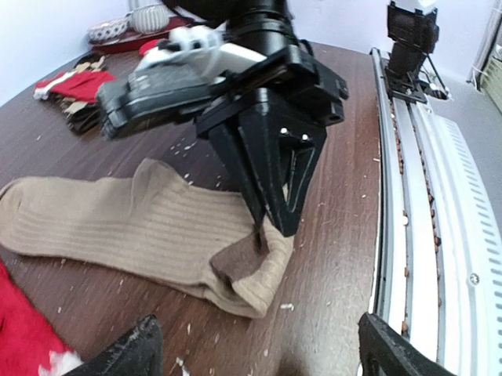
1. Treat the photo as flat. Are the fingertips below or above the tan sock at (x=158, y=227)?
below
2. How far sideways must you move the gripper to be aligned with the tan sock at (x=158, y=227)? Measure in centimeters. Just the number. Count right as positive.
-7.6
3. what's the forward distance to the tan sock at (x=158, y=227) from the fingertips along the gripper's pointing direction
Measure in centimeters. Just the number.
9.3
